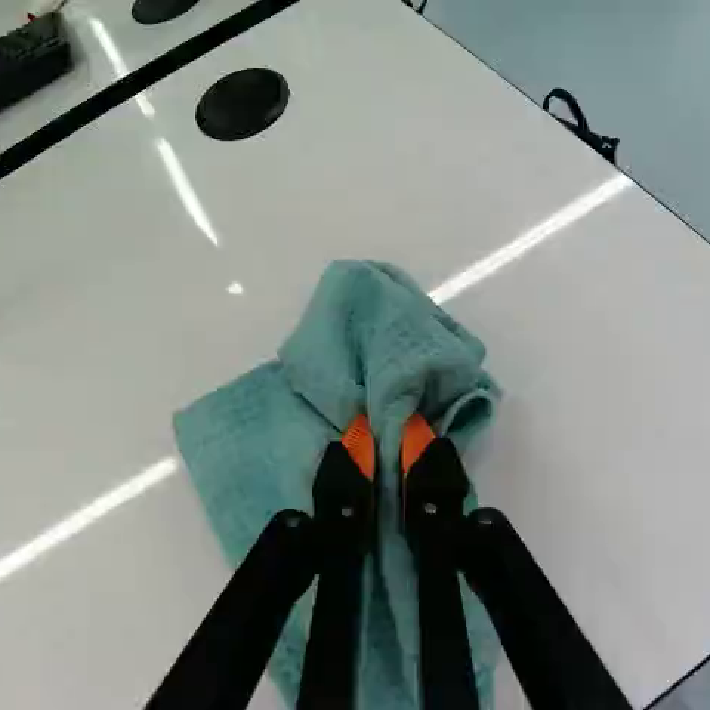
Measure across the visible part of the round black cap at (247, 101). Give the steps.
Real size ≈ 8.9 cm
Edges: (198, 126), (286, 82)
Size in the image = √((286 - 198)² + (126 - 82)²) = 98 px
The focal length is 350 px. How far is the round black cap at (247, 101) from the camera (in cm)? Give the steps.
Depth = focal length · real size / size in the image = 350 · 8.9 / 98 = 31.8 cm
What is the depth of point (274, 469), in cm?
18.9
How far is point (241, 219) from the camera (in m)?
0.279
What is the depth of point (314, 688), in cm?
7.8
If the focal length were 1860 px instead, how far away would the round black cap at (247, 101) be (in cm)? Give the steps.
Depth = focal length · real size / size in the image = 1860 · 8.9 / 98 = 168.9 cm
